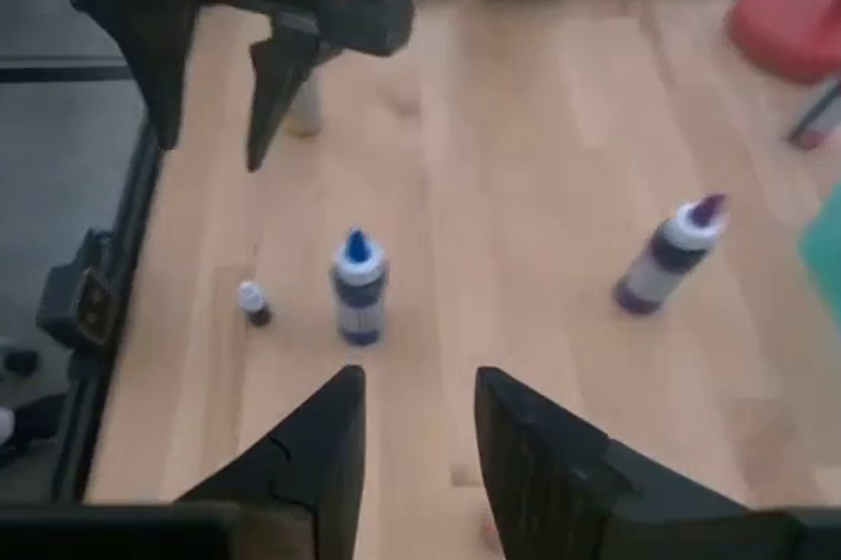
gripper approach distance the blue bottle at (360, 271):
8.7 inches
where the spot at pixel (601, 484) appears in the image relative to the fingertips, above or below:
Below
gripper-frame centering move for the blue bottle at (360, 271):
Left 0.7 inches, then down 1.6 inches
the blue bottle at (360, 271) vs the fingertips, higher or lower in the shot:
Higher
